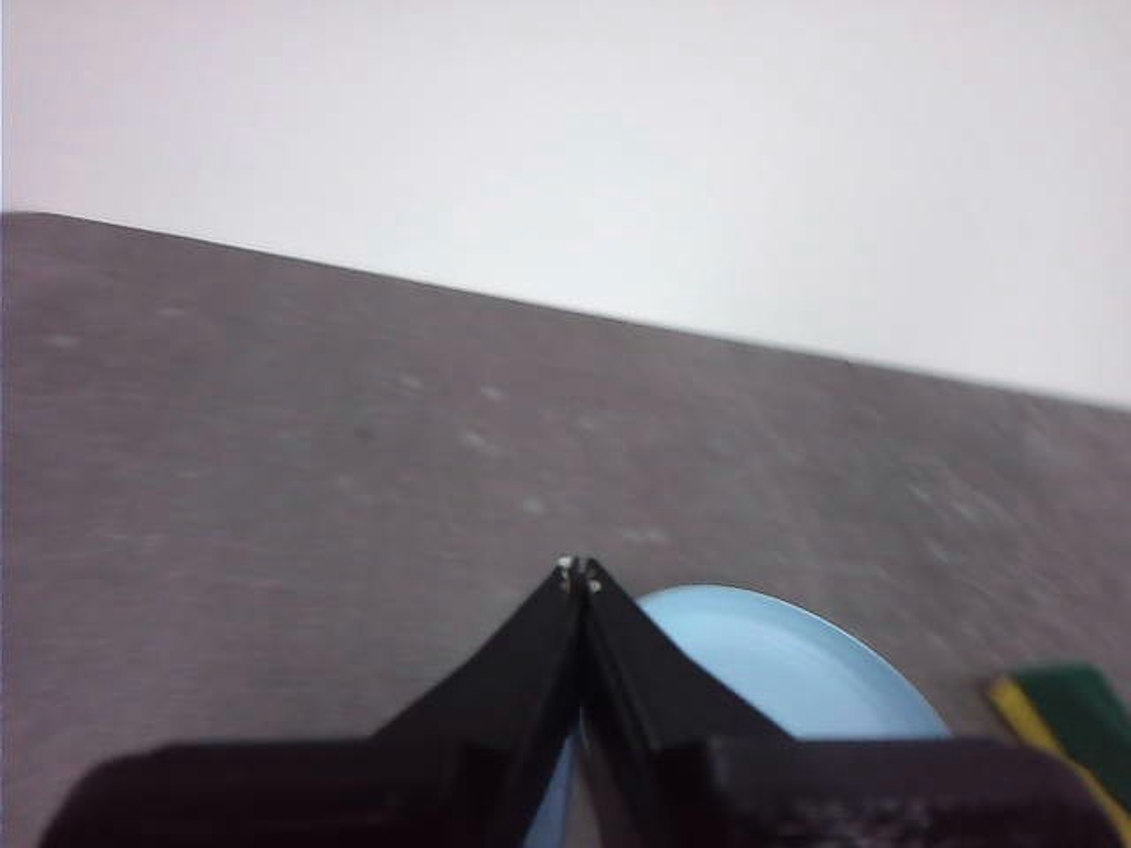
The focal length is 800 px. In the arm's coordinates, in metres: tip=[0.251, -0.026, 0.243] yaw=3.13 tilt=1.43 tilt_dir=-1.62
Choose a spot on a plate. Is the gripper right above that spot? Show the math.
Plate: at (778, 663)
Spot straight below the gripper: below the picture
Offset right in the picture: about 0.178 m
Offset up in the picture: about 0.238 m
Picture right, in the arm's axes = (cos(yaw), sin(yaw)) = (cos(3.13), sin(3.13)) = (-1.000, 0.012)
Picture up, in the arm's axes = (-sin(yaw), cos(yaw)) = (-0.012, -1.000)
Move = offset right * picture right + offset up * picture up = 0.178 * (-1.000, 0.012) + 0.238 * (-0.012, -1.000) = (-0.181, -0.236) m
Goal = tip + move = (0.251, -0.026) + (-0.181, -0.236) = (0.070, -0.262) m
Distance to move = sqrt((-0.181)^2 + (-0.236)^2) = 0.297 m
Lined up (within 0.02 m)? 0.297 >= 0.02, so no
